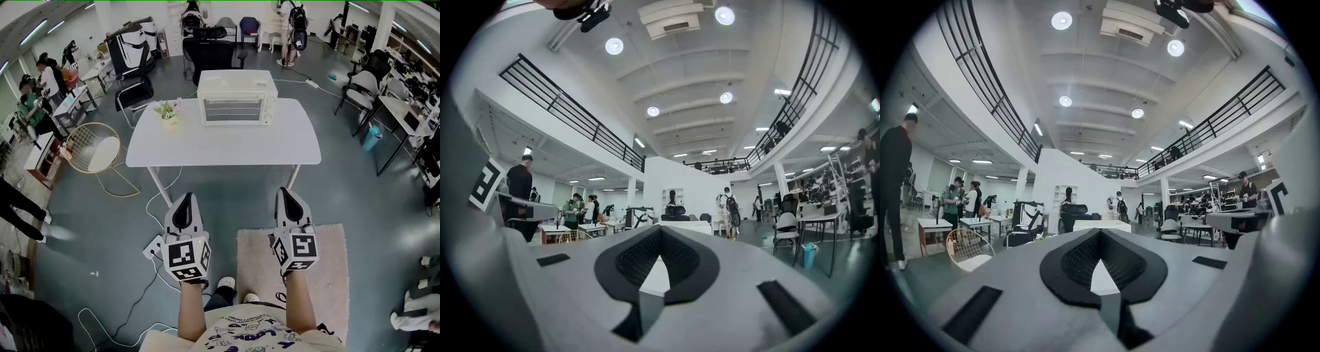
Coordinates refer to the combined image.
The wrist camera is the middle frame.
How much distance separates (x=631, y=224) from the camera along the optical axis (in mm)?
3386

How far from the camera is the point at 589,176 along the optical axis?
5056 millimetres

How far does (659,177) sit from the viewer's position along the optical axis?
5044 millimetres

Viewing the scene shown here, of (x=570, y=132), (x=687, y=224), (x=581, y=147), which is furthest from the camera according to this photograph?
(x=581, y=147)

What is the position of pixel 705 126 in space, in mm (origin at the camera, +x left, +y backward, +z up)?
(-3027, -6310, 3166)

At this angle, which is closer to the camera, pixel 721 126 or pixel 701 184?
pixel 701 184

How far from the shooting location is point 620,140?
409.0 cm

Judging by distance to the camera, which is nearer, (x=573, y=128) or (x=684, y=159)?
(x=573, y=128)

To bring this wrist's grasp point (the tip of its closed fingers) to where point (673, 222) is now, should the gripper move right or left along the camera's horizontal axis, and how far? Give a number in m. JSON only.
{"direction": "right", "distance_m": 0.118}

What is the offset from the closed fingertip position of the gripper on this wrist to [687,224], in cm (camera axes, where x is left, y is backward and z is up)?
(-20.8, -62.3, -33.7)

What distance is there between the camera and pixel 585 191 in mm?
7265

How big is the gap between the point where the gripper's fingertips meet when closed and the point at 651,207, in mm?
4583

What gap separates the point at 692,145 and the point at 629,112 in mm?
5454

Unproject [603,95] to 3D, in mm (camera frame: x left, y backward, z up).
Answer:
(2231, -3231, 3051)

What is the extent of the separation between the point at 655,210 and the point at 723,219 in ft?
9.518

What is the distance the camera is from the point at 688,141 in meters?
7.861

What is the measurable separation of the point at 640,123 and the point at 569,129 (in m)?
4.261

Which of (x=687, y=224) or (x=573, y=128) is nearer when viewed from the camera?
(x=687, y=224)

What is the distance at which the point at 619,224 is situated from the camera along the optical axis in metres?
3.363

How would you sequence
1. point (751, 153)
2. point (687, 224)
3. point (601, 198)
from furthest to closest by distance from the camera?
1. point (601, 198)
2. point (751, 153)
3. point (687, 224)

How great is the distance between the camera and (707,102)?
4686 mm

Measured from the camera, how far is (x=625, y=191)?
7970 millimetres

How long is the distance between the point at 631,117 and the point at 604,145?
7.808 ft

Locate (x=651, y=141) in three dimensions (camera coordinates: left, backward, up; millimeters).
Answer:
(676, -6904, 2139)

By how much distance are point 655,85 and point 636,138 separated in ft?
12.105

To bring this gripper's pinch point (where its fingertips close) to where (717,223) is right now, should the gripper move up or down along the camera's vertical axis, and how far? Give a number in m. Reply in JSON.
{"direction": "down", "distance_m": 1.881}

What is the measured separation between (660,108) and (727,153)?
6.937 metres
